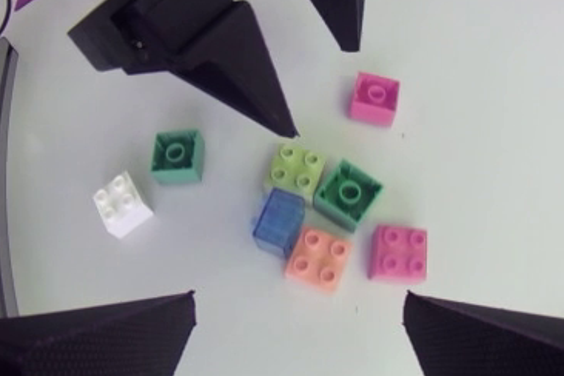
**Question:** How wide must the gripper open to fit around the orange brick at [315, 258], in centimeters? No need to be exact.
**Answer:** 3 cm, roughly.

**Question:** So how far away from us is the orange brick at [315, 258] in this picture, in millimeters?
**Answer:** That's 198 mm.

